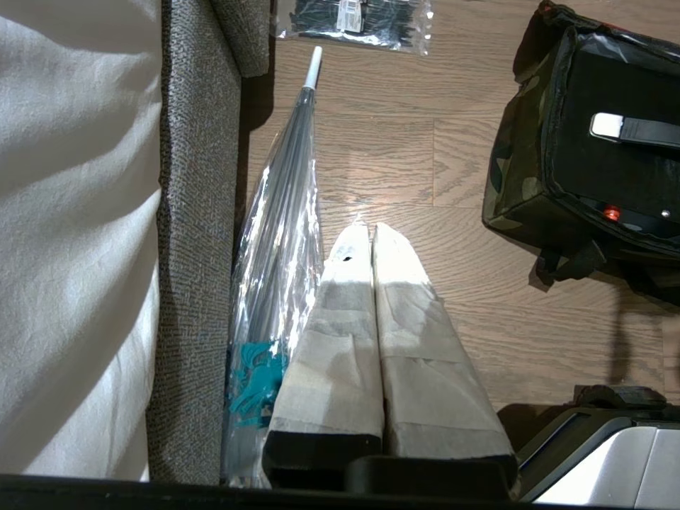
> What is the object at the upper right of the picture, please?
An open camouflage bag
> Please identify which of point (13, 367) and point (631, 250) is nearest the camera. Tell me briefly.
Closer: point (13, 367)
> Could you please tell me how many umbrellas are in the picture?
There is one umbrella in the picture.
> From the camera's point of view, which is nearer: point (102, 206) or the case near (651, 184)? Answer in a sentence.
The closer one is point (102, 206).
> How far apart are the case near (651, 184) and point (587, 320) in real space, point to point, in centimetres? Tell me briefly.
Roughly 20.7 cm in a straight line.
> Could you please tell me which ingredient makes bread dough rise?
Yeast
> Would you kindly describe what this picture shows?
A gripper with two pale, tape-wrapped fingers is above a wooden floor, with a clear umbrella, an open camouflage bag, a plastic packet and a silver and black object around it, and white fabric beside a grey woven surface on the left.
